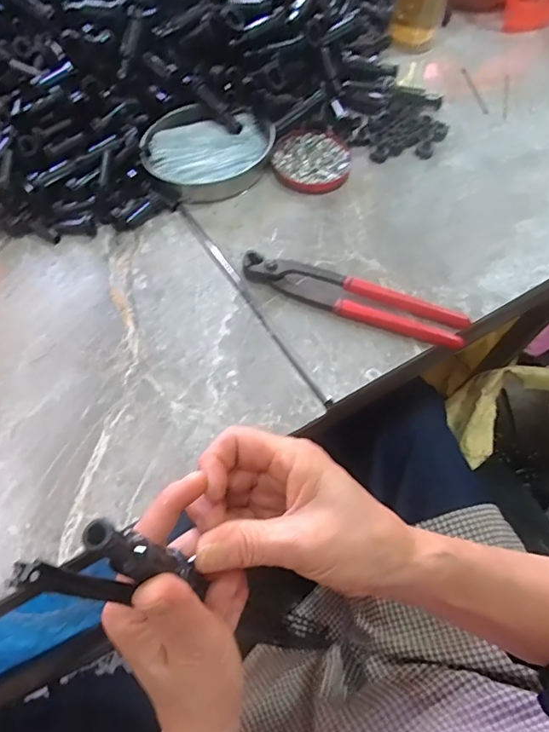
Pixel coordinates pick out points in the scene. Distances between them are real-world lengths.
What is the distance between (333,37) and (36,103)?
1.066 feet

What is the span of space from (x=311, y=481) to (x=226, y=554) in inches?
2.23

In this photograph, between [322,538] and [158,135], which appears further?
[158,135]

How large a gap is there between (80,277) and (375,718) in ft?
1.54

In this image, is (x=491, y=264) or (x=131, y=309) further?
(x=491, y=264)

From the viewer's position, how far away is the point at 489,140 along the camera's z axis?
57.2 cm

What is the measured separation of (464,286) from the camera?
1.521 feet

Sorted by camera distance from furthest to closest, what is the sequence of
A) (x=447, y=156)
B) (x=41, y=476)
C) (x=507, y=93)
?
(x=507, y=93), (x=447, y=156), (x=41, y=476)

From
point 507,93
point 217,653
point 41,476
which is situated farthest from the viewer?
point 507,93

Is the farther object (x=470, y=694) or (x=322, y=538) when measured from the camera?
(x=470, y=694)

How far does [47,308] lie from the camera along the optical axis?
16.66 inches

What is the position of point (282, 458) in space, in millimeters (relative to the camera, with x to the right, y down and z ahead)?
(4, 51, 262)

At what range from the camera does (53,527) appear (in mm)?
332

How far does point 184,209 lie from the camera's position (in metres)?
0.49

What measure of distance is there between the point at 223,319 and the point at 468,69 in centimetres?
46.2

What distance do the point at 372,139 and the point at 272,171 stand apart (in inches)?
4.59

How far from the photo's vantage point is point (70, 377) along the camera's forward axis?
39.0 centimetres

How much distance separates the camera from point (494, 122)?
0.59 meters

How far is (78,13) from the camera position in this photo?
0.52 metres

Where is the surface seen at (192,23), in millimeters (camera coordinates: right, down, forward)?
(-84, -342, 519)

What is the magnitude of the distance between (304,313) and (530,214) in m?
0.26

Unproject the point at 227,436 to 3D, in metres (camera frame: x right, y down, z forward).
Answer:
(-0.027, 0.040, 0.268)

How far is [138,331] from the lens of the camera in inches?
16.43
